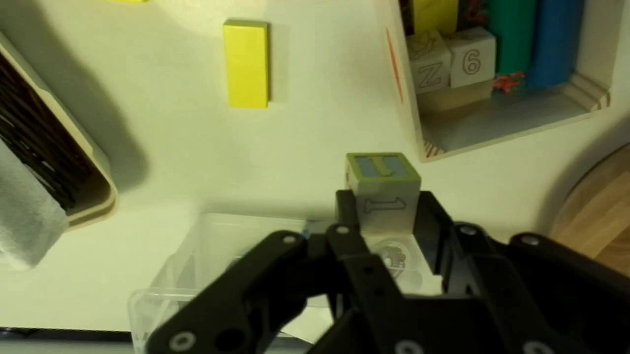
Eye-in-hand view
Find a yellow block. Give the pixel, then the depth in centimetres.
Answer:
column 246, row 66, 25.9 cm
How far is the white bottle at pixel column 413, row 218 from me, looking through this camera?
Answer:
I can't tell, because I don't see any white bottle.
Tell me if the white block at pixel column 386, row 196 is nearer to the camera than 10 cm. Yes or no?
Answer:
no
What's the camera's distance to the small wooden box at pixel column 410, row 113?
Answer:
around 23.5 cm
